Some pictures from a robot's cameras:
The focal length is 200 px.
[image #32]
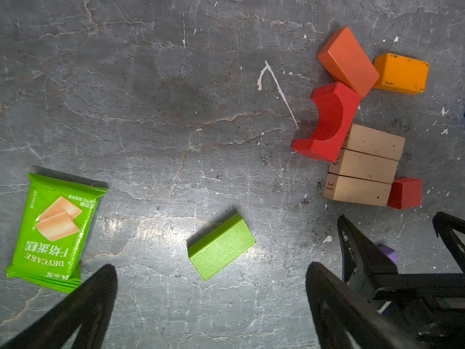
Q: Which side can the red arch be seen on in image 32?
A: Right.
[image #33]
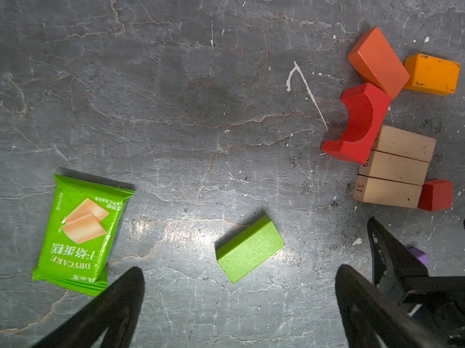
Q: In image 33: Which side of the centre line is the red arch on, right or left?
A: Right.
